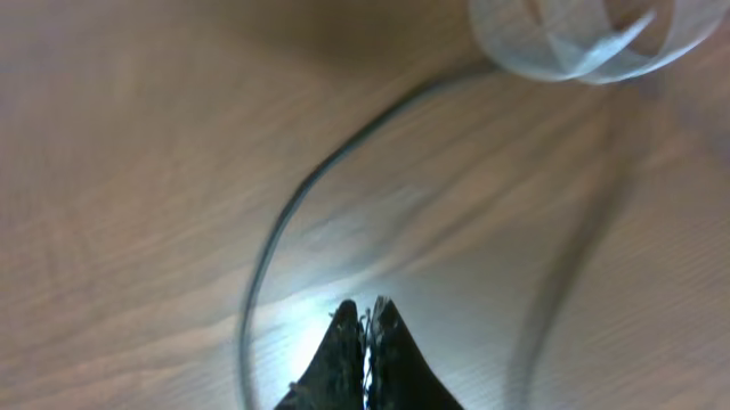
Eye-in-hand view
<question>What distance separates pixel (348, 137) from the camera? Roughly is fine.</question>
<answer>approximately 219 mm</answer>
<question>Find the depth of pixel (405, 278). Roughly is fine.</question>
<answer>approximately 233 mm</answer>
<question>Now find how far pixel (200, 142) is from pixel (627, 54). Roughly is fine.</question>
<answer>approximately 258 mm</answer>
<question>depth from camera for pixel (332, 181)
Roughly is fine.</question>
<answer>approximately 222 mm</answer>
